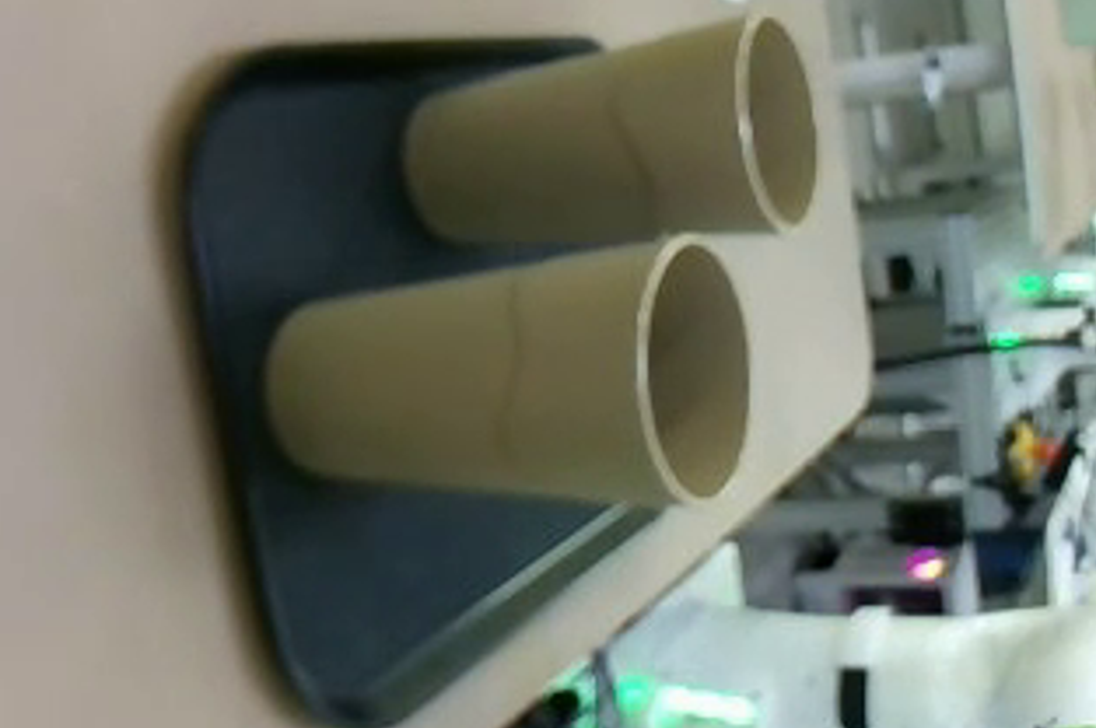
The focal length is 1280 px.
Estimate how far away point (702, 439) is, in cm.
43.2
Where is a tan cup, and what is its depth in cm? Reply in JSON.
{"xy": [579, 376], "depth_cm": 37.1}
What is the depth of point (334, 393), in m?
0.429
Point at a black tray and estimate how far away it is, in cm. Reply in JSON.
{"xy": [393, 586], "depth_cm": 50.7}
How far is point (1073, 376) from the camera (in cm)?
246.8
